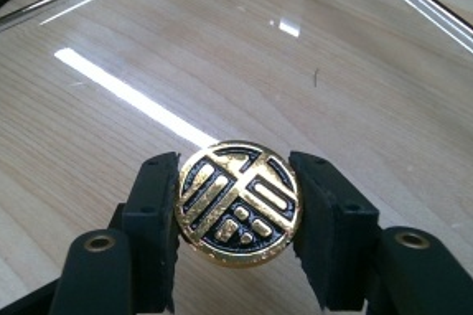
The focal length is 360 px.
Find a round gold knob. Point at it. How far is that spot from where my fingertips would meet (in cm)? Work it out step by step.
Where the fingertips would meet: pixel (230, 175), depth ≈ 11.2 cm
Round gold knob: pixel (238, 208), depth ≈ 8.8 cm
Ahead = object depth − fingertip depth = 8.8 − 11.2 = -2.4 cm
Right of the fingertips ≈ 0.0 cm
Down from the fingertips ≈ 0.7 cm
Straight-line distance = √(ahead² + right² + down²) = √((-2.4)² + 0.0² + 0.7²) = 2.5 cm
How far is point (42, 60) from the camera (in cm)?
17.9
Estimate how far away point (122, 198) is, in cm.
14.7
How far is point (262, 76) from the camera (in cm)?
17.0
